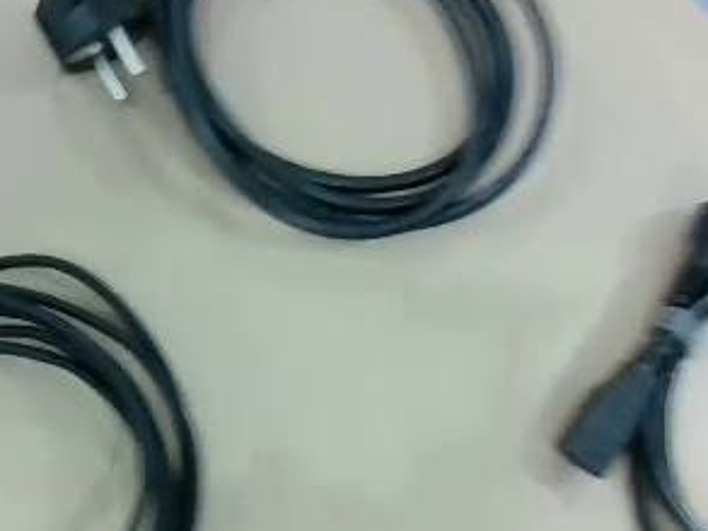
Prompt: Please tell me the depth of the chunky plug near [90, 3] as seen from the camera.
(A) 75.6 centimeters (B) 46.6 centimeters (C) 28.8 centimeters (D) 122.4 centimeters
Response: C

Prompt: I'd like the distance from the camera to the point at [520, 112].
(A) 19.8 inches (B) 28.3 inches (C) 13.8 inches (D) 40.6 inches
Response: C

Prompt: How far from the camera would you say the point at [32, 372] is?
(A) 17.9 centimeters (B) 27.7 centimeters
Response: B

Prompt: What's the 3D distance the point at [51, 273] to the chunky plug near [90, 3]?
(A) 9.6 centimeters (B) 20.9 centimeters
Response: A

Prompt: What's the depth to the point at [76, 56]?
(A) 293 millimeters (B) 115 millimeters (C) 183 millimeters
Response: A

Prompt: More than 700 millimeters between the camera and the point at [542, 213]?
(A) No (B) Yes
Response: A

